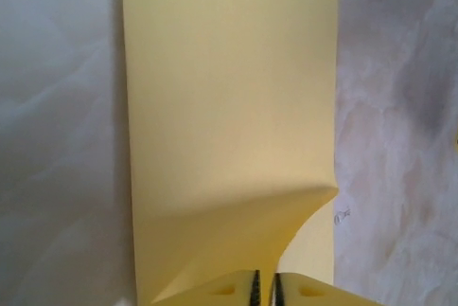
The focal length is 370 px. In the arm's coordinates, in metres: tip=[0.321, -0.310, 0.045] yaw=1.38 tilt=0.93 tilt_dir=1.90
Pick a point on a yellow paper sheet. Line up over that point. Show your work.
Yellow paper sheet: pixel (230, 4)
Spot straight below the gripper: (199, 265)
Error right in the picture ≈ 0.012 m
Error up in the picture ≈ 0.080 m
Picture right, in the arm's axes = (cos(yaw), sin(yaw)) = (cos(1.38), sin(1.38)) = (0.190, 0.982)
Picture up, in the arm's axes = (-sin(yaw), cos(yaw)) = (-0.982, 0.190)
Move = error right * picture right + error up * picture up = 0.012 * (0.190, 0.982) + 0.080 * (-0.982, 0.190) = (-0.076, 0.027) m
New position = tip + move = (0.321, -0.310) + (-0.076, 0.027) = (0.245, -0.283) m
Length of the move = sqrt((-0.076)^2 + 0.027^2) = 0.081 m
Already lined up (within 0.02 m)? 0.081 >= 0.02, so no
